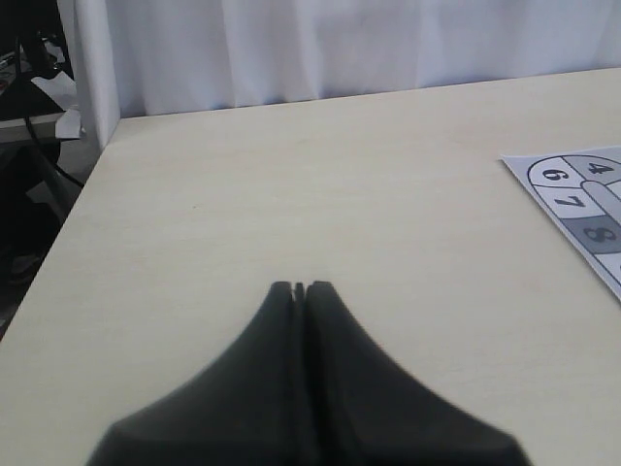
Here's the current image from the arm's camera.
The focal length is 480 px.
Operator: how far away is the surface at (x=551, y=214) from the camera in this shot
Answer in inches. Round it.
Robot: About 16 in.
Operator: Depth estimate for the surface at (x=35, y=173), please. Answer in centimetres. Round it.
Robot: About 81 cm.
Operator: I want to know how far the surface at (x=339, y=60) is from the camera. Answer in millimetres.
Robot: About 647 mm.
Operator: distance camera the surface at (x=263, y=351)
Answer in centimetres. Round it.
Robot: About 8 cm.
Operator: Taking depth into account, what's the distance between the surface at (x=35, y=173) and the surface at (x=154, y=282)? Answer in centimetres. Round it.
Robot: About 54 cm.
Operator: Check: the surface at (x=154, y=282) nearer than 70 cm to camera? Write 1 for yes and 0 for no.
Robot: 1
